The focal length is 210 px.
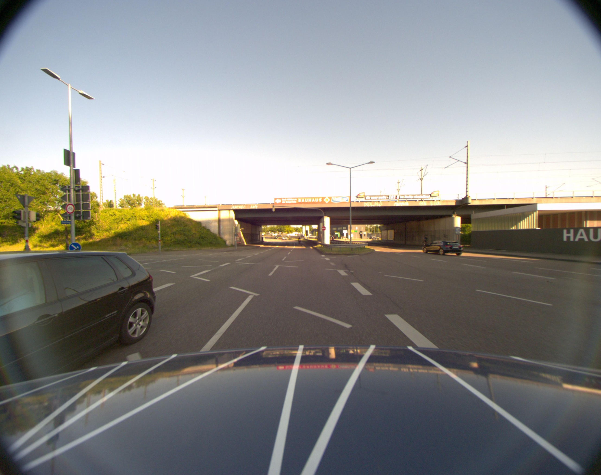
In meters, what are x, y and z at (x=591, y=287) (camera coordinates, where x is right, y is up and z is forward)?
(10.02, -1.66, 7.30)

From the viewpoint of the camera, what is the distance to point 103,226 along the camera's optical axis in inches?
1187

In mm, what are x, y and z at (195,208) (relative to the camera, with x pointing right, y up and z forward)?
(-17899, 5342, 35656)

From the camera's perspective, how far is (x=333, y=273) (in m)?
9.84

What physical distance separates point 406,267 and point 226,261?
470 inches

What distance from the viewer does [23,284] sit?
2.05 metres

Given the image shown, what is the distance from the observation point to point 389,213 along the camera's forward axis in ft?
112

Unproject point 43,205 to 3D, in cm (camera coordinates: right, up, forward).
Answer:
(-2395, 322, 1961)

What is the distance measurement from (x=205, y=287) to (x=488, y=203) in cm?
3866

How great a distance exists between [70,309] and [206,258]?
51.4 ft

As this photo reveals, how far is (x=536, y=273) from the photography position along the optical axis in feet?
34.2

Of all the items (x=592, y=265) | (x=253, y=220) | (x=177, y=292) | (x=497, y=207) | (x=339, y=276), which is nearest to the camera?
(x=177, y=292)

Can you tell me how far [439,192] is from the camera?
31.0m

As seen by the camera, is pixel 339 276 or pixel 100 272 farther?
pixel 339 276

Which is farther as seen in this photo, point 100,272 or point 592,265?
point 592,265

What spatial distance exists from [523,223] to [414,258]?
640 inches

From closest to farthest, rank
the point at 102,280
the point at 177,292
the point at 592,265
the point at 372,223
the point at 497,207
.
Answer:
the point at 102,280 → the point at 177,292 → the point at 592,265 → the point at 497,207 → the point at 372,223

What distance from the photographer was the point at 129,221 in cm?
3179

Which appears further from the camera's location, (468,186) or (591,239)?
(468,186)

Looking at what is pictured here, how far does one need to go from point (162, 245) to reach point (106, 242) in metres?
7.63

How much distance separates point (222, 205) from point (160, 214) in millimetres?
9207

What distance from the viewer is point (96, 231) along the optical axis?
97.7ft

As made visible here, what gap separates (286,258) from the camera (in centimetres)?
1700
